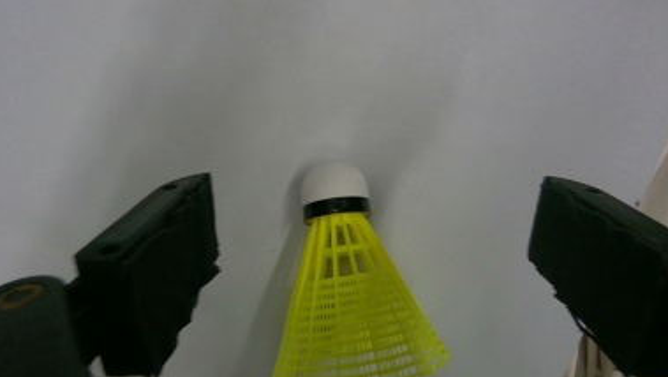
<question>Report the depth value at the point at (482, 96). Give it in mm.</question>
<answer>Its depth is about 170 mm.</answer>
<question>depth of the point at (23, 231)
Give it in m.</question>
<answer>Looks like 0.163 m.</answer>
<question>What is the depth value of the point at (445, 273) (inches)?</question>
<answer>It's about 6.9 in away.</answer>
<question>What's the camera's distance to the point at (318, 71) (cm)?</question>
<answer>Roughly 16.6 cm from the viewpoint.</answer>
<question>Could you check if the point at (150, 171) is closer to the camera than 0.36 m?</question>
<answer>yes</answer>
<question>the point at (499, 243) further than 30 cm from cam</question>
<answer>no</answer>
